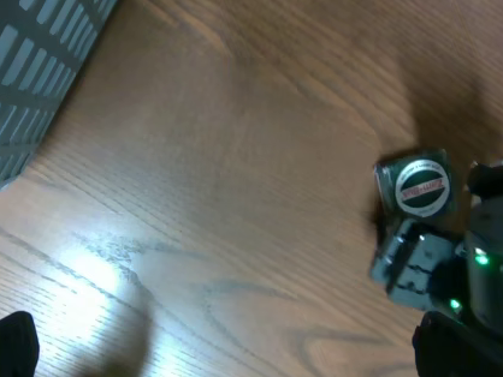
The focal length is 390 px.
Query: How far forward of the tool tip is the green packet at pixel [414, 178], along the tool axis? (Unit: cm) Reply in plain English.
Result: The forward offset of the green packet at pixel [414, 178] from the gripper's fingertips along the approach axis is 25.4 cm.
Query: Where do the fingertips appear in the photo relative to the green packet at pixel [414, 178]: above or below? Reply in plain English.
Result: In the photo, the fingertips are below the green packet at pixel [414, 178].
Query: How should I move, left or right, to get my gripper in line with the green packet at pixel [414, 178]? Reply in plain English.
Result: The lateral correction needed for the green packet at pixel [414, 178] is to the right.
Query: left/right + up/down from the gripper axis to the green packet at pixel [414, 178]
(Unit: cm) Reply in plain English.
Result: To line the gripper up with the green packet at pixel [414, 178] in its own frame, it should move 17.4 cm to the right and 6.7 cm down.
